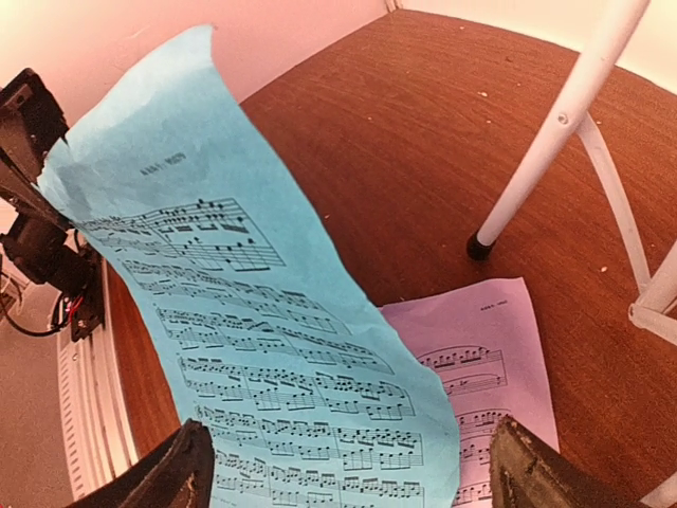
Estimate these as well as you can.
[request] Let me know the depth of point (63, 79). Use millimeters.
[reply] 424
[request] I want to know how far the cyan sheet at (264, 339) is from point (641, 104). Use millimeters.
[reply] 451
